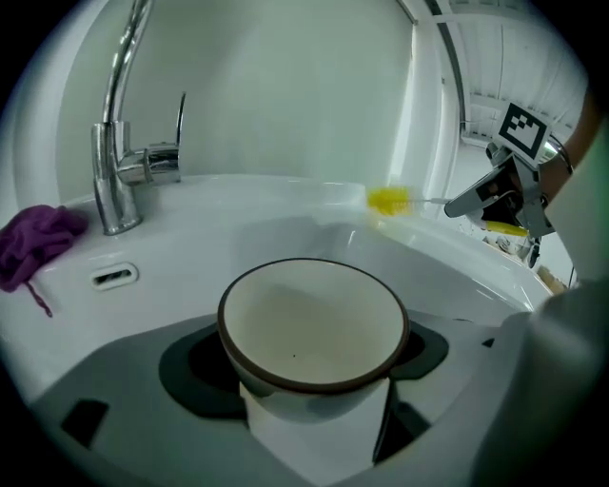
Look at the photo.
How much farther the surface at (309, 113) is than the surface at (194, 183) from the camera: 18.3 centimetres.
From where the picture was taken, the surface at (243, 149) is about 28.7 centimetres away.
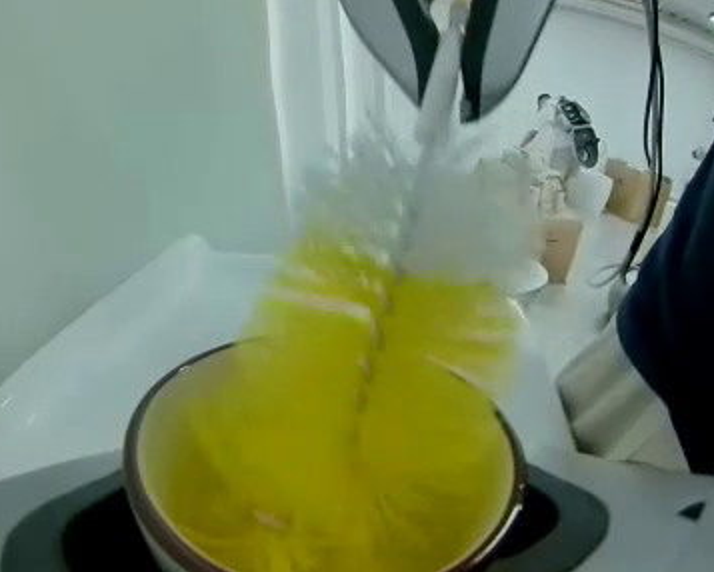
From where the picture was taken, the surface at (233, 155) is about 77.6 centimetres away.
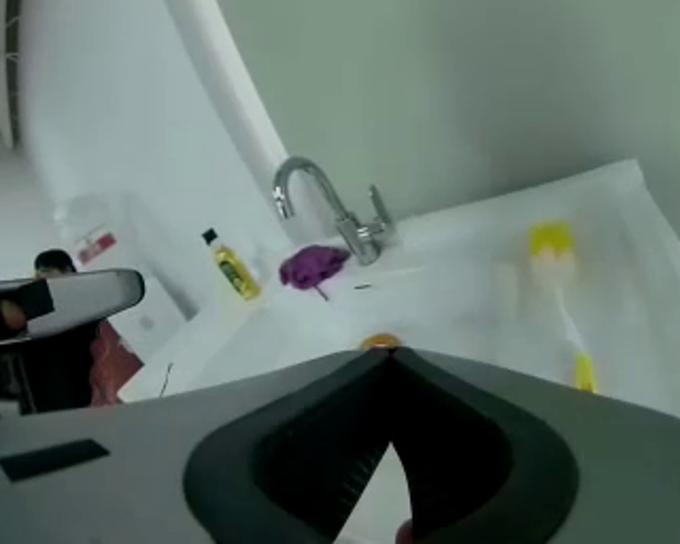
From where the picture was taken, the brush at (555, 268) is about 36.7 centimetres away.
